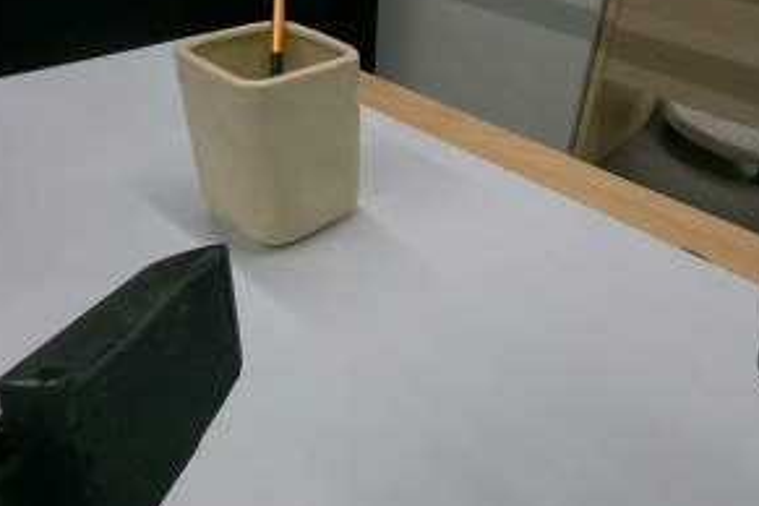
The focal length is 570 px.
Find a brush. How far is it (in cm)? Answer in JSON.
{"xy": [277, 16], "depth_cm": 33.4}
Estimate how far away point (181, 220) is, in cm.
35.6
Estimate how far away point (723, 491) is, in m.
0.237
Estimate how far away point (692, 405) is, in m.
0.272
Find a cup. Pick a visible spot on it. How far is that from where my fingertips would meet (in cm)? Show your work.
Where the fingertips would meet: at (495, 262), depth ≈ 11.2 cm
Cup: at (269, 129), depth ≈ 28.8 cm
Ahead = object depth - fingertip depth = 28.8 - 11.2 = 17.6 cm
Right of the fingertips ≈ -10.0 cm
Down from the fingertips ≈ -5.7 cm
Distance = sqrt(ahead^2 + right^2 + down^2) = sqrt(17.6^2 + (-10.0)^2 + (-5.7)^2) = 21.0 cm
